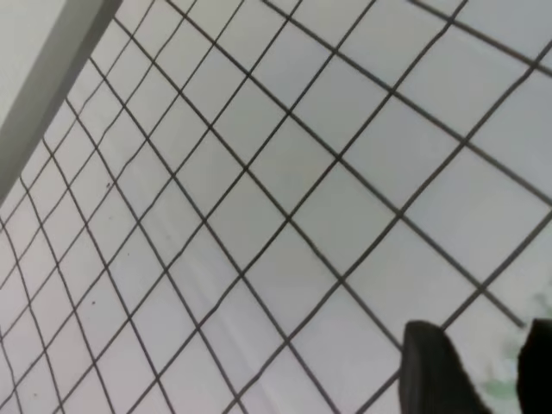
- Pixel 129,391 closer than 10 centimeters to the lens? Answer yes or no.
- no
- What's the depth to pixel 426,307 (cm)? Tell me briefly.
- The estimated depth of pixel 426,307 from the camera is 20.6 centimeters.
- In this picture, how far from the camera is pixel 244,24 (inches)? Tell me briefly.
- Pixel 244,24 sits 12.3 inches from the camera.
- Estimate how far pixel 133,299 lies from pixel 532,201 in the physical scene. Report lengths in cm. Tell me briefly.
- Taking depth into account, pixel 532,201 and pixel 133,299 are 22.0 centimeters apart.
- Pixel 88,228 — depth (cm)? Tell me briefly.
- The camera is separated from pixel 88,228 by 36.1 centimeters.
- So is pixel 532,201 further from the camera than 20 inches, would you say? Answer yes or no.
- no
